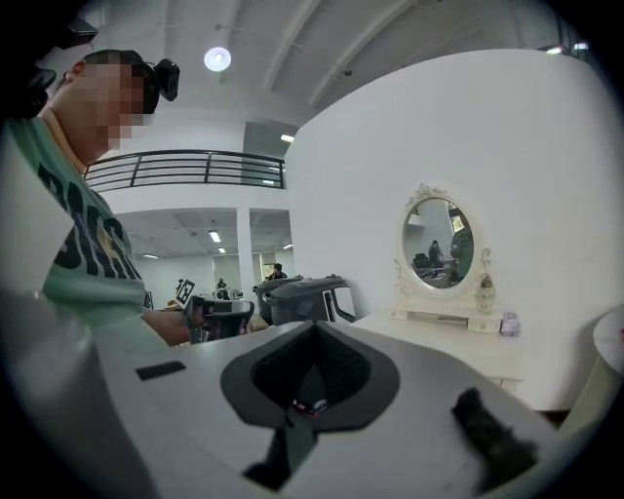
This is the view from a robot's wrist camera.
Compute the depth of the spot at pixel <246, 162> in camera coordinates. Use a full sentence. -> From the viewpoint of this photo, the spot at pixel <246, 162> is 265.9 cm away.
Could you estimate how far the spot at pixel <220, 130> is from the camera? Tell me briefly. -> The spot at pixel <220, 130> sits 253.4 cm from the camera.
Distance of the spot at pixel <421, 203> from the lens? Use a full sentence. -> The camera's distance to the spot at pixel <421, 203> comes out to 81.6 cm.
